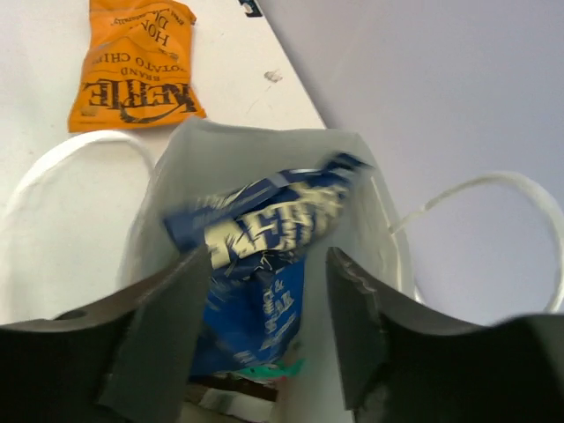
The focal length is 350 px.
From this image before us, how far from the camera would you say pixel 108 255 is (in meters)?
0.413

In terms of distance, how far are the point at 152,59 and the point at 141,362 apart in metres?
0.522

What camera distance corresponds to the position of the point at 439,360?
0.049 metres

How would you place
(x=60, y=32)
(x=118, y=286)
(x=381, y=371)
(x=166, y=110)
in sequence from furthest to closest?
(x=60, y=32) > (x=166, y=110) > (x=118, y=286) > (x=381, y=371)

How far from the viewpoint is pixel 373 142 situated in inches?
20.90

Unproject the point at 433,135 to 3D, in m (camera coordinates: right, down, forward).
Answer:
(0.191, -0.103, 0.434)

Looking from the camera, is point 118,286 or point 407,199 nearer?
point 118,286

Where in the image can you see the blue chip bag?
[264,231]

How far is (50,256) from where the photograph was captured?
0.394 meters

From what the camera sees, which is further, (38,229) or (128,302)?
(38,229)

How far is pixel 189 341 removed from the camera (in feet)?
0.389

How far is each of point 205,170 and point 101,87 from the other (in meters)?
0.336

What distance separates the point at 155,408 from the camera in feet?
0.290

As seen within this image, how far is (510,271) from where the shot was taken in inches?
15.30

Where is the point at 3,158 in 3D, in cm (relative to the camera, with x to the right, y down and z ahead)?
(-34.8, -7.3, 42.5)

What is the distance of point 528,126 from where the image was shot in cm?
33.5

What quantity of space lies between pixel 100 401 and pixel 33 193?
1.471ft

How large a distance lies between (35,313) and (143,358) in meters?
0.377
